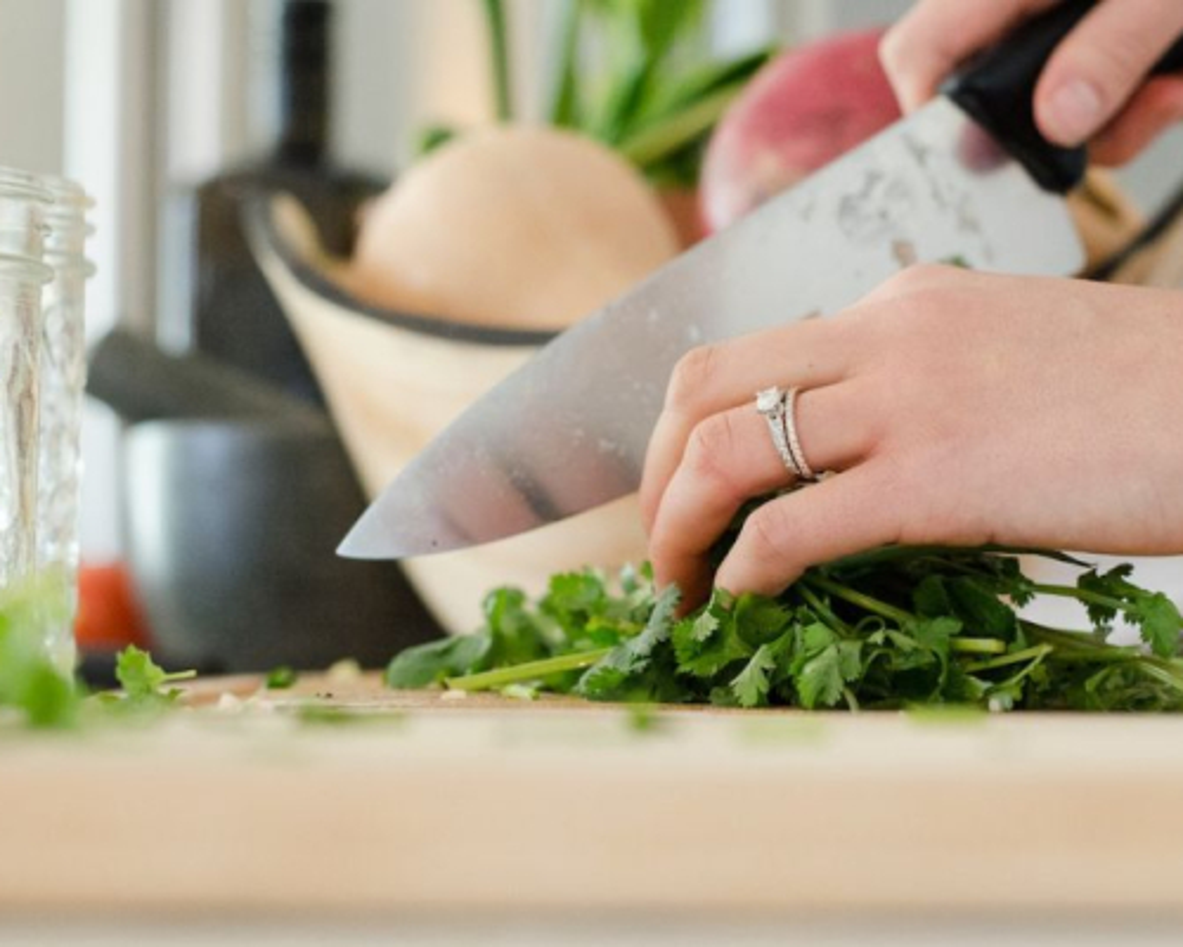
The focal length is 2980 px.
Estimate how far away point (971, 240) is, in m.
0.815
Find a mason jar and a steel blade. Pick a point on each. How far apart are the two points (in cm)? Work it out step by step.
Mason jar: pixel (60, 408), depth: about 74.5 cm
Steel blade: pixel (710, 299), depth: about 77.4 cm
Gap in the image plane: about 16.6 cm
Depth gap = 77.4 - 74.5 = 2.9 cm
Distance = sqrt(gap in the image plane^2 + depth gap^2) = sqrt(16.6^2 + 2.9^2) = 16.9 cm
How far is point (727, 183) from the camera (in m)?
1.044
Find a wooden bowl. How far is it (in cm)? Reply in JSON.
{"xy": [415, 408], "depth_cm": 98.1}
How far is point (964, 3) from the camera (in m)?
0.814
